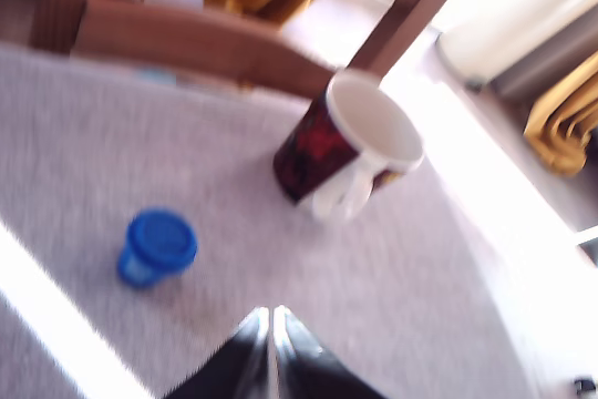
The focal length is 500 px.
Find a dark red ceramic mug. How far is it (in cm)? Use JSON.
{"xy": [353, 142], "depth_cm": 31.6}
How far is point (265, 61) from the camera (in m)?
0.478
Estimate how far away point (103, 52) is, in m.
0.413
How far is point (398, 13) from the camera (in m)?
0.454
